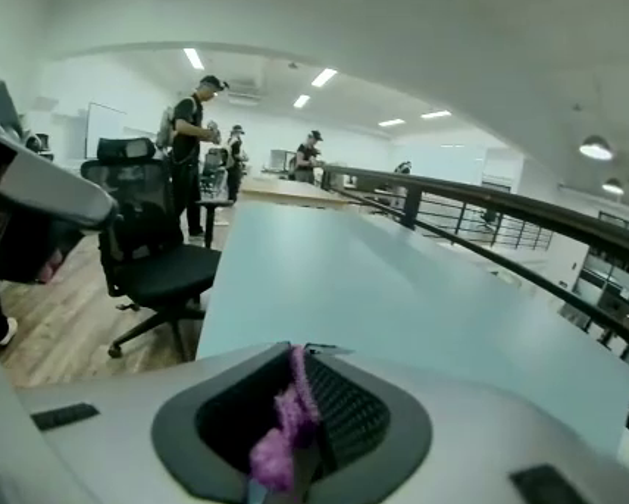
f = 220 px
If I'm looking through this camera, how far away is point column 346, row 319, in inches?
Somewhere near 13.6 inches.
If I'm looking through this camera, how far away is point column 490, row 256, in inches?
Somewhere near 29.2 inches.
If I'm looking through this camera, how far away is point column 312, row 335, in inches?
Somewhere near 11.8 inches.
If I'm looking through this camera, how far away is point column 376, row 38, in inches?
Somewhere near 74.8 inches.
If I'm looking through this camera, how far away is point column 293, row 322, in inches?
Somewhere near 12.4 inches.
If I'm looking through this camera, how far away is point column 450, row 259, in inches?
Somewhere near 28.7 inches.
